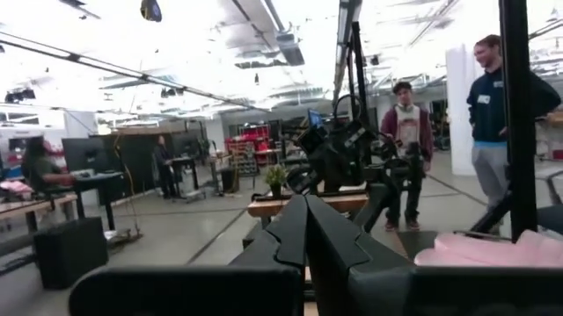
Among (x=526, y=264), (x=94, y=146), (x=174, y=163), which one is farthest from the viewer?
(x=174, y=163)

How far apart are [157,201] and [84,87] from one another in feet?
8.08

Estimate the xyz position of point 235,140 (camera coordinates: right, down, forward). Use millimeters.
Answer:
(-944, -385, 5601)

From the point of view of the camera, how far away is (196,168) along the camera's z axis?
18.722 ft

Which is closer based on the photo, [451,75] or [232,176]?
[451,75]

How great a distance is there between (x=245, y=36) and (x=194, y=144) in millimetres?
2260

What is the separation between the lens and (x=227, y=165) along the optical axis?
18.703ft

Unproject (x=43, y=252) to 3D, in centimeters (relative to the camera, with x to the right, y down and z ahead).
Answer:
(-239.1, 91.8, 280.9)

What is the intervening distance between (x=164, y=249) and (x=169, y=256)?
0.834 feet

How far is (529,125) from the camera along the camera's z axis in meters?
0.58

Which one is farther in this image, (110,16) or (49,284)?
(110,16)

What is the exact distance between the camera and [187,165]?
5669mm

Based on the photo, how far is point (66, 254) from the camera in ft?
9.30

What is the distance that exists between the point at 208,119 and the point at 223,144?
559mm

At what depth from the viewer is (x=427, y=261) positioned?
0.53 metres

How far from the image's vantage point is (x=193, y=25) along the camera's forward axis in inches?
160.71

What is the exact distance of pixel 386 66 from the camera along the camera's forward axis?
5270 millimetres

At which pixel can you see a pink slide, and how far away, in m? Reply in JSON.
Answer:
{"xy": [493, 250], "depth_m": 0.453}
